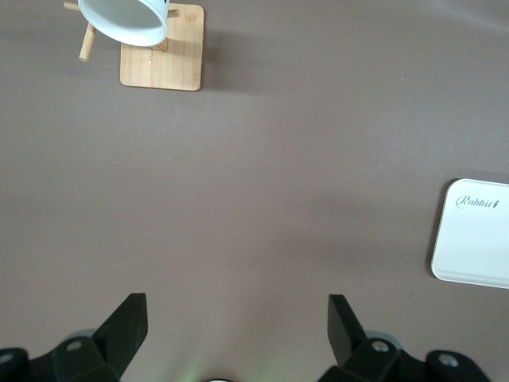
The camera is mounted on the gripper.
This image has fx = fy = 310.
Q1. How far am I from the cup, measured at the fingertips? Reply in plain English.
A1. Measured at the fingertips, my distance to the cup is 15.2 inches.

